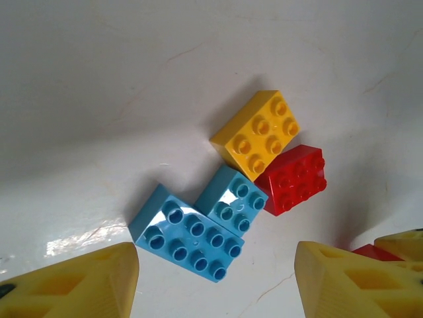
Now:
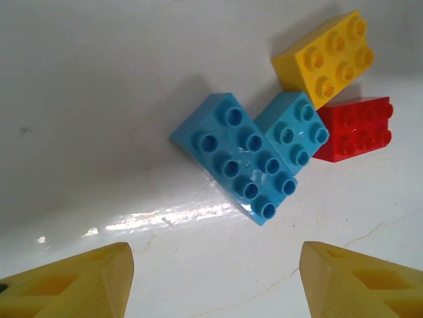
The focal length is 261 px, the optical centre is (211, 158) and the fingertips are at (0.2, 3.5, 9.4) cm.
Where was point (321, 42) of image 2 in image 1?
[247, 129]
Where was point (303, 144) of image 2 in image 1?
[244, 213]
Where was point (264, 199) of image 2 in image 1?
[216, 264]
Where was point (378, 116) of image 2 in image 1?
[312, 169]
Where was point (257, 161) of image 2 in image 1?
[204, 238]
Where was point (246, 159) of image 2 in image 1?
[194, 240]
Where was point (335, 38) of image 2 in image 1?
[259, 123]
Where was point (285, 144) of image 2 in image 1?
[226, 220]
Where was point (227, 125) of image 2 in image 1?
[171, 223]
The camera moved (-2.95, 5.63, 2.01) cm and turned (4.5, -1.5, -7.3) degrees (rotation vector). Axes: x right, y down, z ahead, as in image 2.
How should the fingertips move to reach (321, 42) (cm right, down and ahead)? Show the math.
In image 1: (247, 129)
Lens distortion: small
With the camera's turn undone = (247, 129) rotated by (-4.5, 1.5, 7.3) degrees = (256, 155)
Shift in y = 155 − 42 = 113 px
Pixels from centre = 155 − 158 = -3 px
Depth = (focal length × move down − pixels from centre × move ahead) / shift = (261 × 5.63 − (-3) × 2.01) / 113 = (1469.43 − (-6.03)) / 113 = 1475.46 / 113 = 13.1 cm
Right of the camera = (x − centre x) × depth / focal length = (321 − 211) × 13.1 / 261 = 5.5 cm
Down from the camera = (y − centre y) × depth / focal length = (42 − 158) × 13.1 / 261 = -5.8 cm
Offset = (right, down, depth) − fingertips = (5.5, -5.8, 13.1) − (0.2, 3.5, 9.4) = (5.3, -9.3, 3.7) cm
If I closed now, would that point be between the fingertips? no
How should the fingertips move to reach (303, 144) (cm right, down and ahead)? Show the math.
In image 1: (244, 213)
Lens distortion: small
With the camera's turn undone = (244, 213) rotated by (-4.5, 1.5, 7.3) degrees = (243, 239)
Shift in y = 239 − 144 = 95 px
Pixels from centre = 239 − 158 = 81 px
Depth = (focal length × move down − pixels from centre × move ahead) / shift = (261 × 5.63 − 81 × 2.01) / 95 = (1469.43 − 162.81) / 95 = 1306.62 / 95 = 13.8 cm
Right of the camera = (x − centre x) × depth / focal length = (303 − 211) × 13.8 / 261 = 4.9 cm
Down from the camera = (y − centre y) × depth / focal length = (144 − 158) × 13.8 / 261 = -0.7 cm
Offset = (right, down, depth) − fingertips = (4.9, -0.7, 13.8) − (0.2, 3.5, 9.4) = (4.7, -4.2, 4.4) cm
If I closed now, would that point be between the fingertips? no
